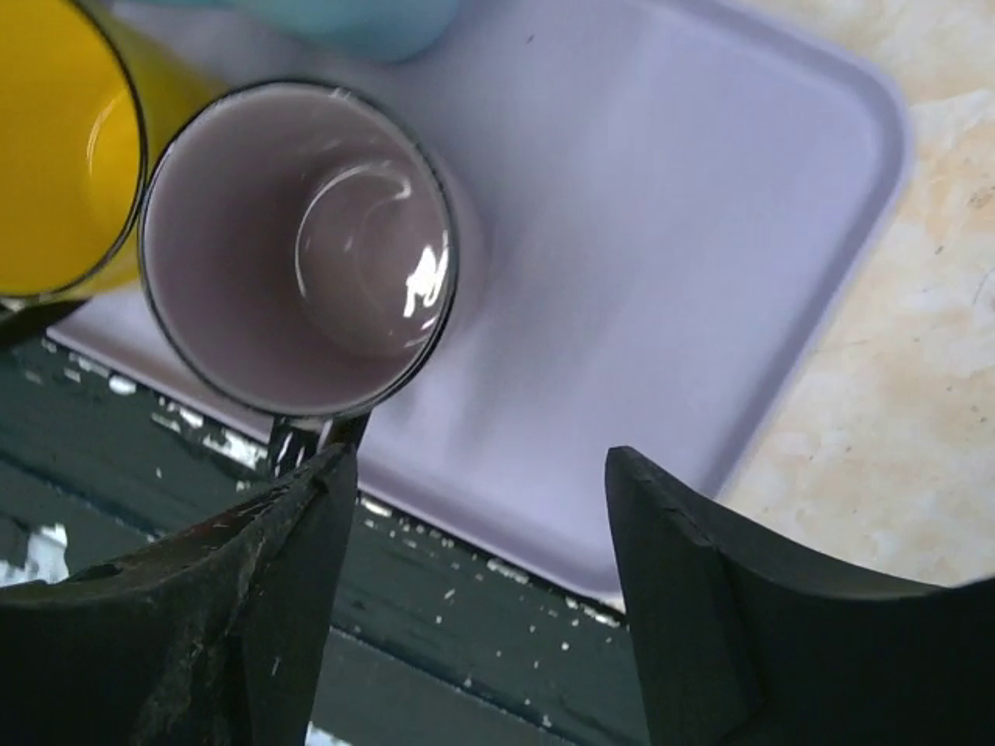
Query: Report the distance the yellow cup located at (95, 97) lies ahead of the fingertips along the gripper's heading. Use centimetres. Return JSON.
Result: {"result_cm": 15}
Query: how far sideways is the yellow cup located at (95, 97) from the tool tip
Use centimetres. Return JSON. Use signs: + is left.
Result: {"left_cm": 15}
